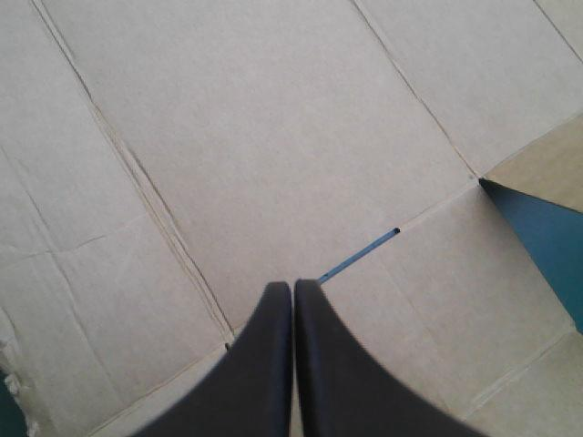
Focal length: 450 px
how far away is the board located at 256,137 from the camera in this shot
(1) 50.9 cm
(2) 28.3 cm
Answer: 2
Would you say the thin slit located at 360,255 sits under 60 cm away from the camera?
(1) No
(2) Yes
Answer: 2
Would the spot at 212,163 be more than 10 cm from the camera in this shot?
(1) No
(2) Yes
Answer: 2
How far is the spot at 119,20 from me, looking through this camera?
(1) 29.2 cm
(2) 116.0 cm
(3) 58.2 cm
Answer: 1
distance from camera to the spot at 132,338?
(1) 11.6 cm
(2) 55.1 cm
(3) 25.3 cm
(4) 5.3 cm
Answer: 3
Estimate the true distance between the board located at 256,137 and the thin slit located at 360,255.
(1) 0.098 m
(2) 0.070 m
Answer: 1
